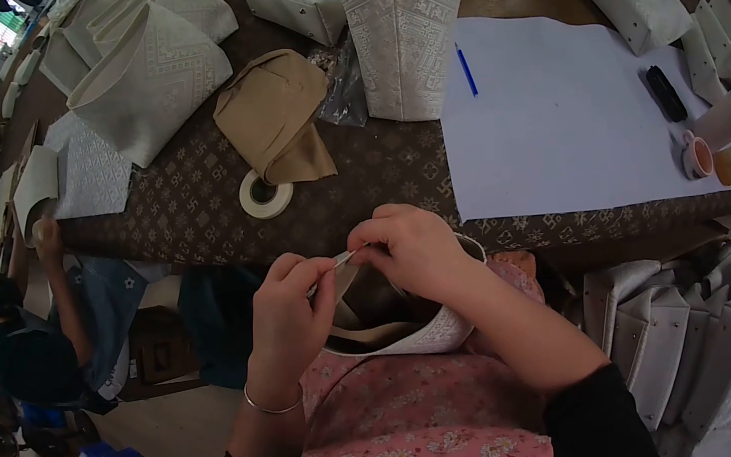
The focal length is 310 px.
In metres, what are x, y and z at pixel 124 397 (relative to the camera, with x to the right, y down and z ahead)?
(-0.823, 0.606, 0.703)

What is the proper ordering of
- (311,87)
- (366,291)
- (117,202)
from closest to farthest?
(311,87)
(366,291)
(117,202)

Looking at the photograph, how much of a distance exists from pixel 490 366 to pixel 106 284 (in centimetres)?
97.0

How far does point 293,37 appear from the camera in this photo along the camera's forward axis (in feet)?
1.481

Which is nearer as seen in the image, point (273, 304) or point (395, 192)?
point (273, 304)

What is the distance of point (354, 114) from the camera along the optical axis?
396 millimetres

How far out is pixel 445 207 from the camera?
369 mm

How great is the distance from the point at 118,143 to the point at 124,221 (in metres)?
0.148

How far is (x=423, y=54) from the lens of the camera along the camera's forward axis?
0.273 meters

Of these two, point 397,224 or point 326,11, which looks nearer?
point 397,224

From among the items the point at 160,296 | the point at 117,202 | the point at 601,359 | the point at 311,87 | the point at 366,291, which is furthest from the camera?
the point at 160,296

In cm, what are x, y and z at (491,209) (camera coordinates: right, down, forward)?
(15.4, -2.2, 35.5)

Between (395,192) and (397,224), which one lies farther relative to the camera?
(395,192)

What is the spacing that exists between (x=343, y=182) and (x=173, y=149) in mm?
320

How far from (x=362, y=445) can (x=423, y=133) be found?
1.232ft

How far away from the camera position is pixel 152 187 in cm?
44.6

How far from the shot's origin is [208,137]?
438mm

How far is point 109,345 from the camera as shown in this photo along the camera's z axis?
24.69 inches

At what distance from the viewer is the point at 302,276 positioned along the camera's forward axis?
0.268m

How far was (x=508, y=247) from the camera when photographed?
376 millimetres

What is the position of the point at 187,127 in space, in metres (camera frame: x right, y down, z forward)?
(-0.308, -0.172, 0.449)

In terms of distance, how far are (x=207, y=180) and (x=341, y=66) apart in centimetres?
26.4

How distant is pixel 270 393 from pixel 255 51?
537 mm
